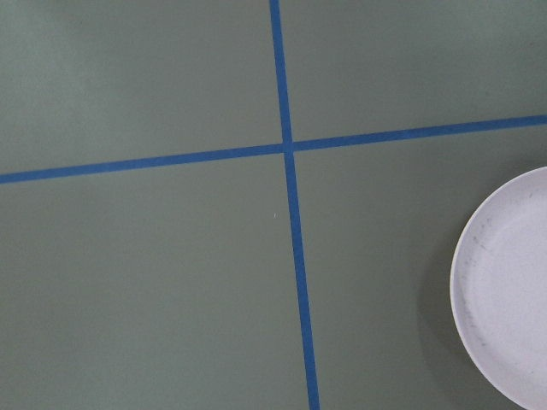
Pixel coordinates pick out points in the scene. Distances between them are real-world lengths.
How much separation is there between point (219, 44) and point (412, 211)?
0.261 metres

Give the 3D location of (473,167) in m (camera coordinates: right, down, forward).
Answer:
(0.199, -0.039, 0.395)

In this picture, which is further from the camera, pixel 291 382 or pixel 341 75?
pixel 341 75

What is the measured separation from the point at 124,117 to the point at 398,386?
382 millimetres

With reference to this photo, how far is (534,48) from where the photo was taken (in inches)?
15.78

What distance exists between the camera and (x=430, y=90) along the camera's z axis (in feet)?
1.319

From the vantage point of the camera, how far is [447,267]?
1.272 feet

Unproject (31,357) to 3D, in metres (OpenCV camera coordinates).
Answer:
(-0.242, 0.150, 0.395)

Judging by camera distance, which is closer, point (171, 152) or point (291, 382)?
point (291, 382)

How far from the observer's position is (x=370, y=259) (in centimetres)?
39.0

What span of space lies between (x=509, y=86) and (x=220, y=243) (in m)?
0.331

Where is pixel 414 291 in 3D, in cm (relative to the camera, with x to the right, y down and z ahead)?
(13.6, 8.2, 38.6)

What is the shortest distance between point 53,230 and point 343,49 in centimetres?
35.0

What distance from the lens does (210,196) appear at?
0.402 m

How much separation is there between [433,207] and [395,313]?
0.111 meters

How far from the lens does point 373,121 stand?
0.402m

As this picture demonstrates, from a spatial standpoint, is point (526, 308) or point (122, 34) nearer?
point (526, 308)

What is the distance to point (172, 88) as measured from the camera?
1.358 ft

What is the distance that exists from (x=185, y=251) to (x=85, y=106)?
7.32 inches

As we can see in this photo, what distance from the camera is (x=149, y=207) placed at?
0.404m

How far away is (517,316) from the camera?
1.231 feet
